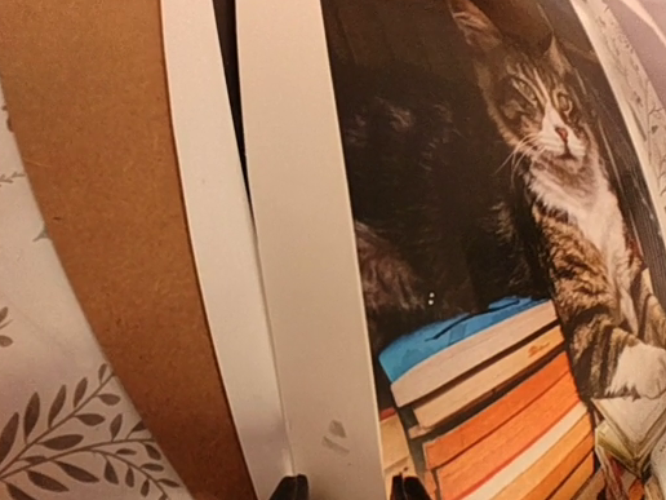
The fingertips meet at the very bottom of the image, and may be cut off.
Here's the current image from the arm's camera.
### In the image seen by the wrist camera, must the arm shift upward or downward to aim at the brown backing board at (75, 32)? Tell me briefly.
Up in the wrist-cam view.

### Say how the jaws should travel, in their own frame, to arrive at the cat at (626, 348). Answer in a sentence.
It's 5.4 inches to the right, 1.0 inches down and 3.5 inches forward.

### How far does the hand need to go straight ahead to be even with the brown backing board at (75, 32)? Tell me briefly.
1.9 inches along the approach axis.

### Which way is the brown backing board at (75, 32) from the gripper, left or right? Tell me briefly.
Left, that's it.

